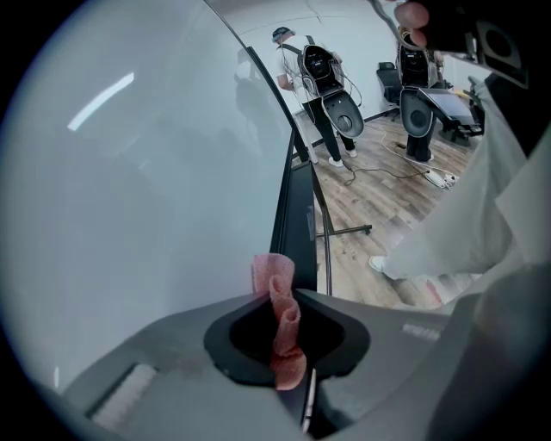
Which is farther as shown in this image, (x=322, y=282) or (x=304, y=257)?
(x=322, y=282)

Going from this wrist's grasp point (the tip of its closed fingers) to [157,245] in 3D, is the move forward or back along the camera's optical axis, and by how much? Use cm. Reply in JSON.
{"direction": "back", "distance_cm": 6.0}

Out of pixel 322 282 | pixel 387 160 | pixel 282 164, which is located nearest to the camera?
pixel 282 164

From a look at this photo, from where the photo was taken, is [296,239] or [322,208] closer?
[296,239]

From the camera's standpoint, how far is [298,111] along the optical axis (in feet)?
4.760

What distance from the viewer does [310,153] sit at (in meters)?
1.790

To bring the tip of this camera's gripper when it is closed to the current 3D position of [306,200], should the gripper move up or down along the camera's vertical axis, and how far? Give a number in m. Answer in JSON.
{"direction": "up", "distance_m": 0.083}

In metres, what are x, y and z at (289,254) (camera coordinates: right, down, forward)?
(0.012, 0.036, 0.140)

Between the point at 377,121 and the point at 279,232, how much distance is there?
3210 mm

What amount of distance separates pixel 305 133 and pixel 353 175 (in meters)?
0.965

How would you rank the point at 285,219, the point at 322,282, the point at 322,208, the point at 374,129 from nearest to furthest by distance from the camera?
the point at 285,219 < the point at 322,208 < the point at 322,282 < the point at 374,129

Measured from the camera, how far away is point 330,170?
1.535 meters

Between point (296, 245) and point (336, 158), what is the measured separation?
67.42 inches

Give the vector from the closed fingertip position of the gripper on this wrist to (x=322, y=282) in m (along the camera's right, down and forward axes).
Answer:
(0.293, 0.363, 0.717)

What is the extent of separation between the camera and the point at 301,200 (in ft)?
0.591

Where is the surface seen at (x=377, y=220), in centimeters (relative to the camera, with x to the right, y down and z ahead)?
(76.9, -0.7, 87.3)

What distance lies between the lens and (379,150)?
132.8cm

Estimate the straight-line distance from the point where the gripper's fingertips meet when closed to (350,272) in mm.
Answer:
858

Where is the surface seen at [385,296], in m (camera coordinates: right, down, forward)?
(0.629, 0.443, 0.578)

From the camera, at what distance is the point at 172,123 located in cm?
6.1

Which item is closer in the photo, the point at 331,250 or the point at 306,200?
the point at 306,200

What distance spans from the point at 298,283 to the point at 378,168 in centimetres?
163.6

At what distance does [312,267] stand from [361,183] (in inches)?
55.07

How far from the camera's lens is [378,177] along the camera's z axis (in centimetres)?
109.8

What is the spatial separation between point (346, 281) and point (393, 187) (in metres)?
0.960

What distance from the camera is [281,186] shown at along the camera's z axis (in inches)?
8.19

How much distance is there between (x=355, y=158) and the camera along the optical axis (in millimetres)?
1441
